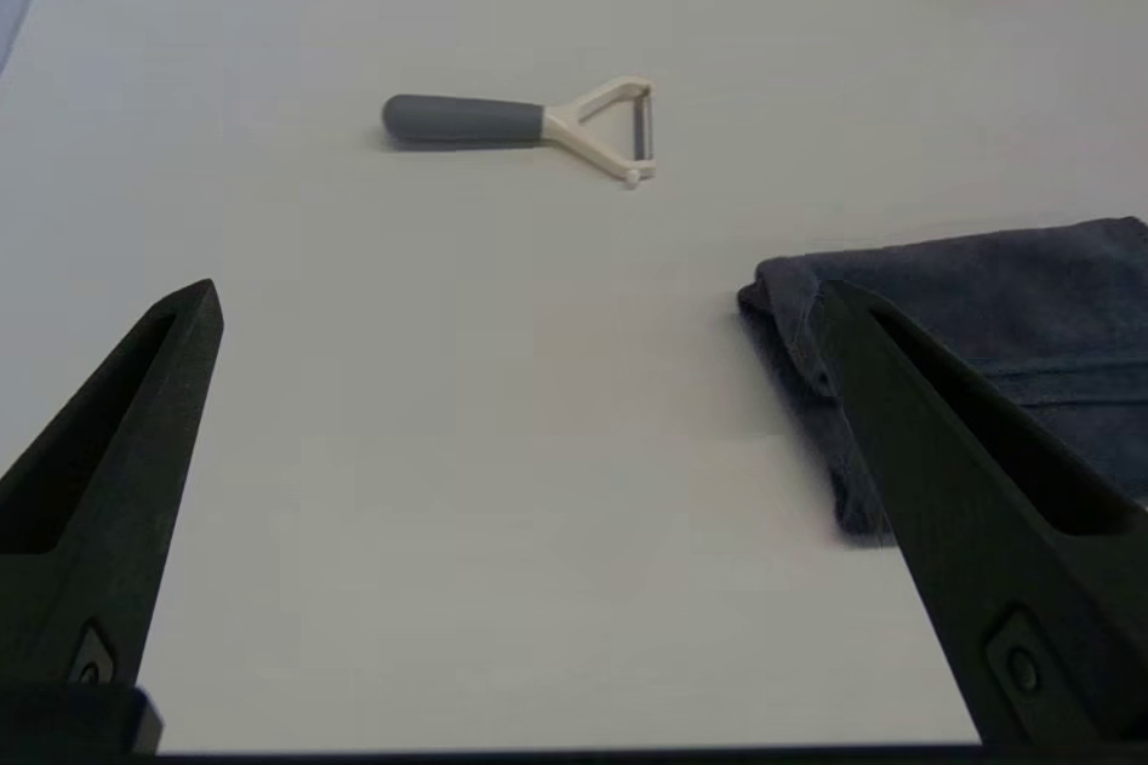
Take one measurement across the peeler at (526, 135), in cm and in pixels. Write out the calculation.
Physical size ≈ 13.4 cm
Edges: (398, 140), (650, 131)
Size in pixels = √((650 − 398)² + (140 − 131)²) = 252 px
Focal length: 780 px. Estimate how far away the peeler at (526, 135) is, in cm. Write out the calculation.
Distance = focal length × physical size ÷ size in pixels = 780 × 13.4 ÷ 252 = 41.5 cm
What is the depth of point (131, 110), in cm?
46.2
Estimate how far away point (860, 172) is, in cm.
38.7
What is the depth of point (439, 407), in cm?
34.0
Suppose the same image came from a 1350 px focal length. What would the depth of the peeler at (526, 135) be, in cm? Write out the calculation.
Distance = focal length × physical size ÷ size in pixels = 1350 × 13.4 ÷ 252 = 71.8 cm
